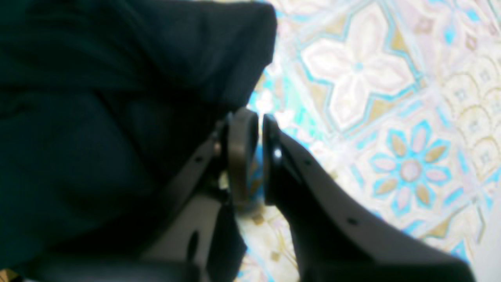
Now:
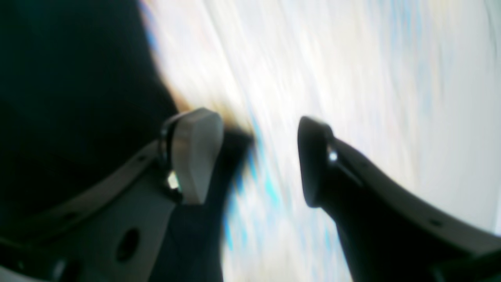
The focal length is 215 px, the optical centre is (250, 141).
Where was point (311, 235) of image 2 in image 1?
[371, 162]
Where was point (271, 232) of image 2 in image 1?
hidden
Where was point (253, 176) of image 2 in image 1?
[269, 79]
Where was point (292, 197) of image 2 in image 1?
[335, 107]
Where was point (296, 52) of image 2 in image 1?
out of view
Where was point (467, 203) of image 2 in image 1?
out of view
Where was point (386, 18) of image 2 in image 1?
out of view
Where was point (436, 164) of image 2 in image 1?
out of view
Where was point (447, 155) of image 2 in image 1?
out of view
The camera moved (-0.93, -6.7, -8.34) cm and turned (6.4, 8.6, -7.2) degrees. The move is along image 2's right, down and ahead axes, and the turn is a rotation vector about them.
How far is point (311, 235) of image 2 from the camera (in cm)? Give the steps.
Match in image 1: (371, 162)
Lens distortion: small
With the camera's turn undone = (371, 162) rotated by (-6.4, -8.6, 7.2) degrees = (329, 197)
Parallax in y = 197 - 235 = -38 px
Pixels from centre = 197 - 141 = 56 px
Depth = (focal length * move down - pixels from centre * move ahead) / parallax = (215 * (-6.7) - 56 * (-8.34)) / (-38) = (-1440.5 - (-467.04)) / (-38) = -973.46 / (-38) = 25.6 cm
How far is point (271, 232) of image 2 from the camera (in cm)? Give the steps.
Match in image 1: hidden, so can't triangulate
Depth by eye: about 24.8 cm
